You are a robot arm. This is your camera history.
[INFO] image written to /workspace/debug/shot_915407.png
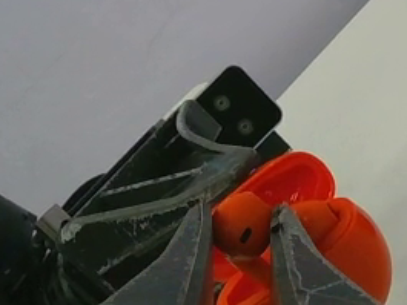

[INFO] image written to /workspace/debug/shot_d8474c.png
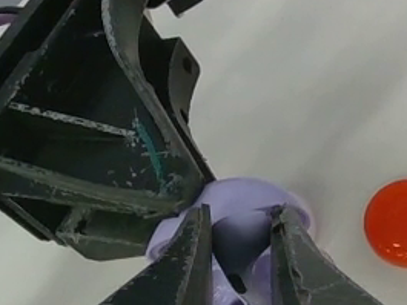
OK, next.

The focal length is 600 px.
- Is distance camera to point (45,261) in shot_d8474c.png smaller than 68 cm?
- yes
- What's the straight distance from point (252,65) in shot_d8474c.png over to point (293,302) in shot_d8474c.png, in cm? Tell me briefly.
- Around 36.4 cm.
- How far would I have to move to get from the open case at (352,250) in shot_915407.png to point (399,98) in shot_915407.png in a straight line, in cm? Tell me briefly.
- It's about 40.9 cm.
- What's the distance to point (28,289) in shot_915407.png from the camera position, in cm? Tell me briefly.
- Point (28,289) in shot_915407.png sits about 29.1 cm away.
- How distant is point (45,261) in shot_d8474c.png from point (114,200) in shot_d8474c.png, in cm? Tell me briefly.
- roughly 30.0 cm
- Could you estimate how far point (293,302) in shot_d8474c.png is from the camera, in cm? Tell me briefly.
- Looks like 8.7 cm.
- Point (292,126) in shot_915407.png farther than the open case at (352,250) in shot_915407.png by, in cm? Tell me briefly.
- by 48.5 cm
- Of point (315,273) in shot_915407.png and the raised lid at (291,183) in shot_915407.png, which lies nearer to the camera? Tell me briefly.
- Point (315,273) in shot_915407.png is nearer.
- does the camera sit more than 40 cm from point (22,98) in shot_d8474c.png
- no
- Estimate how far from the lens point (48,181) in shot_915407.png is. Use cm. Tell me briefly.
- The depth is 69.7 cm.
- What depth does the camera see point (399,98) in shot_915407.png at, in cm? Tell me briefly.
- That's 52.2 cm.
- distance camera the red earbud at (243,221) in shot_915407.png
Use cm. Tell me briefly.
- Close to 13.8 cm.
